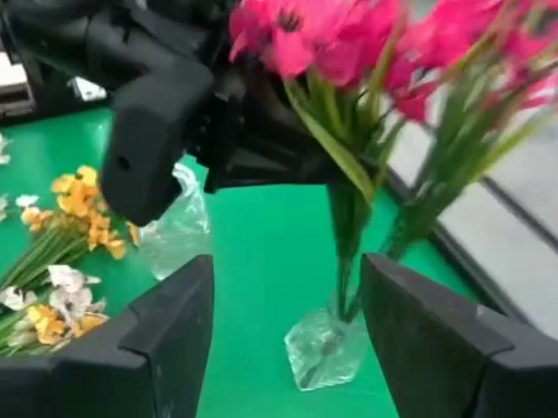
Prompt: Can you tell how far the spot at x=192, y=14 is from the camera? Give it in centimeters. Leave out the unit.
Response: 19.5

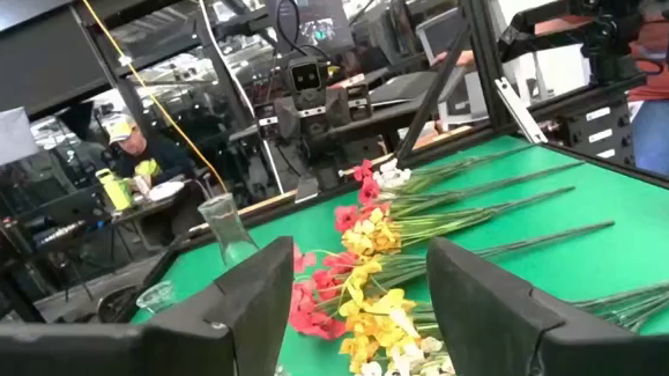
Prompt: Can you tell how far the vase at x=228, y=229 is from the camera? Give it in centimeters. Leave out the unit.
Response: 47.8

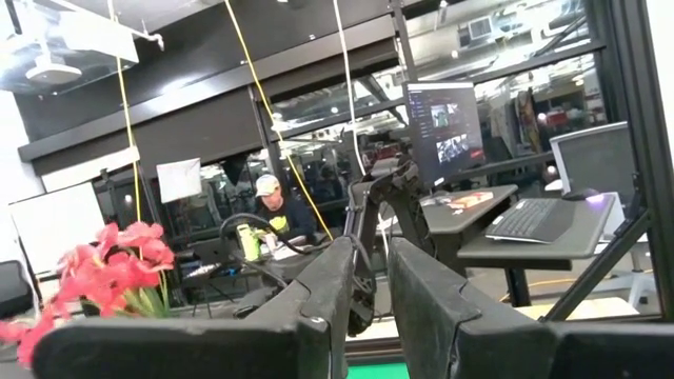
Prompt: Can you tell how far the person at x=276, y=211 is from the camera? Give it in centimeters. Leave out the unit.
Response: 287.8

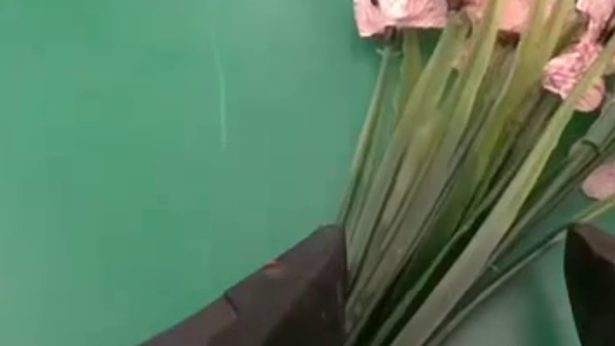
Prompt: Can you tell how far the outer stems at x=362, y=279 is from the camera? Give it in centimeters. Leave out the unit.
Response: 11.7

